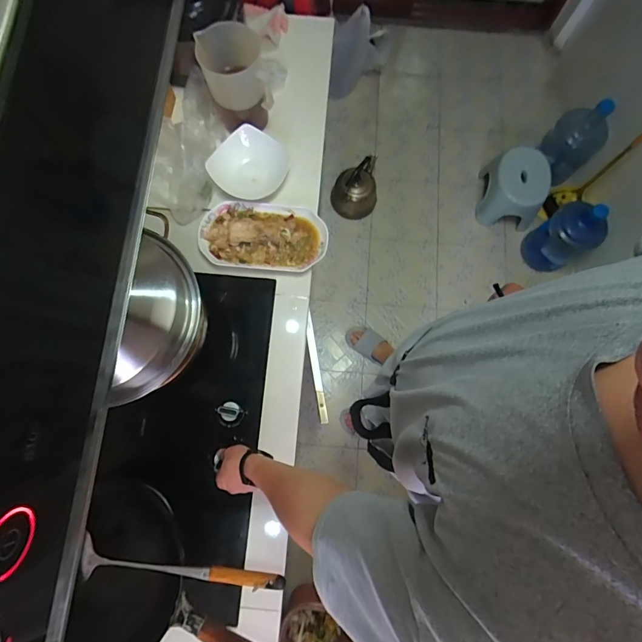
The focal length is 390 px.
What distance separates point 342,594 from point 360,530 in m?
0.07

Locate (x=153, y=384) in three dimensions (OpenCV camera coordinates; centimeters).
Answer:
(-28.2, 10.7, 64.9)

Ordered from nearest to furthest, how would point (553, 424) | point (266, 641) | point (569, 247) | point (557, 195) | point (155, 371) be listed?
point (553, 424) → point (155, 371) → point (266, 641) → point (569, 247) → point (557, 195)

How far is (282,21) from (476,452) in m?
1.22

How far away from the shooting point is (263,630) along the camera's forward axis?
2.457ft

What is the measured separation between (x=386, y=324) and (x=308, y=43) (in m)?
1.04

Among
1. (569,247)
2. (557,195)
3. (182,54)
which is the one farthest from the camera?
(557,195)

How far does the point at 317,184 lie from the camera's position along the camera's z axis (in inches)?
44.38

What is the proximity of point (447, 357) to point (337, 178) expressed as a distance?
1.51 meters

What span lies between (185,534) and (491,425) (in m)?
0.73

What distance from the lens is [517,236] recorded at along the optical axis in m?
1.88

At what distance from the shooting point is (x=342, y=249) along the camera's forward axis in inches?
68.52

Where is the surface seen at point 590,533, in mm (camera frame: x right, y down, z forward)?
(140, 110, 200)

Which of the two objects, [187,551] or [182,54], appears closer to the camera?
[187,551]

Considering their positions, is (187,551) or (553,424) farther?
(187,551)

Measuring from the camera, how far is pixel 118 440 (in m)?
0.80

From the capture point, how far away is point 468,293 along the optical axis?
165.8 centimetres

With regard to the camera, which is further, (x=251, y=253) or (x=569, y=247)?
(x=569, y=247)

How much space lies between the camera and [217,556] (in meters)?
0.77

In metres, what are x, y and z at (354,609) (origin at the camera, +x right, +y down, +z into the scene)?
(0.030, 0.264, 0.353)

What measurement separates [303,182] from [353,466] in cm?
110.3

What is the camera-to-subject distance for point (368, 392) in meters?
0.75

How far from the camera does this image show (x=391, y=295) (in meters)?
1.73
